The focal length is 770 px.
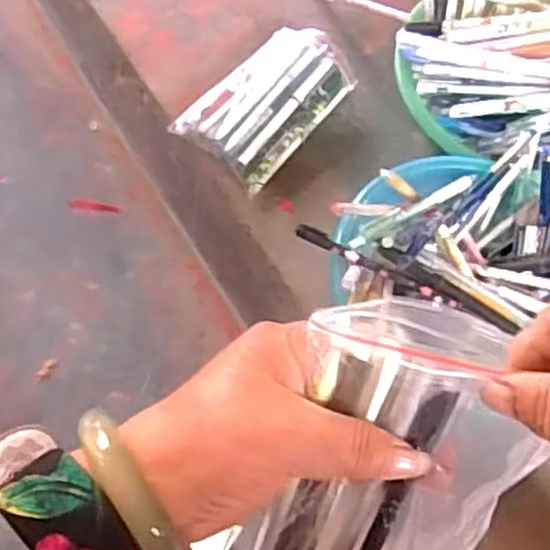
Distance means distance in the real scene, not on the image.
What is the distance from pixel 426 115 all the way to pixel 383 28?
149 mm

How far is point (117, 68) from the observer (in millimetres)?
814

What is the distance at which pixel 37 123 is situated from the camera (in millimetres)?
878

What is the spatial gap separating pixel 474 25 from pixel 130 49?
0.333 metres

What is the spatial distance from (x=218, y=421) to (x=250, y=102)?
1.593ft

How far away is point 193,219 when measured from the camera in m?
0.827

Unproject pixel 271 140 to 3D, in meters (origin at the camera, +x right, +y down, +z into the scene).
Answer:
(-0.003, -0.126, 0.718)

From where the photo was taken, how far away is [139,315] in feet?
2.680

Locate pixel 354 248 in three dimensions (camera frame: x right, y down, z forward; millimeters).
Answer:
(64, -21, 619)

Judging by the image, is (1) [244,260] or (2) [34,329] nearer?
(1) [244,260]

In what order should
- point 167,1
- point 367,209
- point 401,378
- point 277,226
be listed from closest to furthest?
point 401,378
point 367,209
point 277,226
point 167,1

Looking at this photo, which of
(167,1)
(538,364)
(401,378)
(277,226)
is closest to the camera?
(538,364)

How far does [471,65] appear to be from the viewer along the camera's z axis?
0.685 meters

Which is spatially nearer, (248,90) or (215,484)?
(215,484)

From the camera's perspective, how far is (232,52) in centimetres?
78.4

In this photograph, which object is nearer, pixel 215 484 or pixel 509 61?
pixel 215 484

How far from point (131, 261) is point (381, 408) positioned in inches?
23.83

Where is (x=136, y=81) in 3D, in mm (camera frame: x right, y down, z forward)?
(-141, -197, 777)

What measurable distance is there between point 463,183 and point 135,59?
0.346m

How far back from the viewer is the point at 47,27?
98.4 centimetres

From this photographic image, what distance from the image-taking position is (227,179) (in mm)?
714

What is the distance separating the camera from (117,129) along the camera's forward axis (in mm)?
917

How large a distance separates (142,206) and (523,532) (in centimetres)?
54.6
